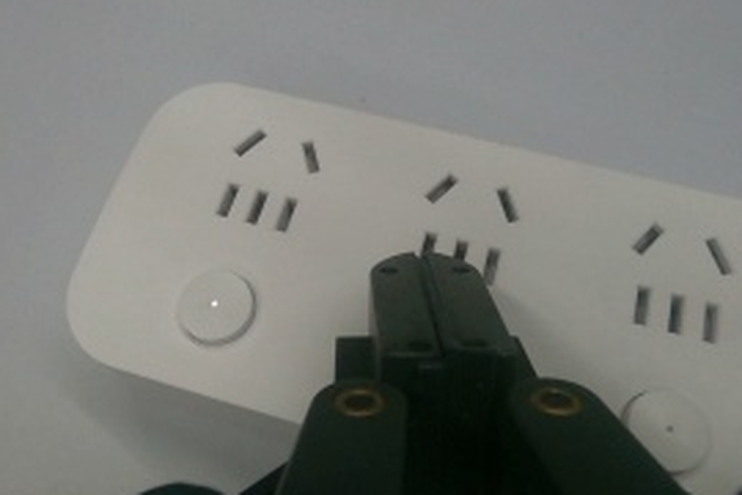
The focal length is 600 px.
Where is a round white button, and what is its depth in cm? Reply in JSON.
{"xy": [218, 303], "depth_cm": 11.3}
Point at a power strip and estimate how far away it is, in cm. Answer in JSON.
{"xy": [737, 314], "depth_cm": 11.1}
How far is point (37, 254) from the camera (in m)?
0.152
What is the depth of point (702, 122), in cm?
16.3
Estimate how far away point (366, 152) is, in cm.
12.6
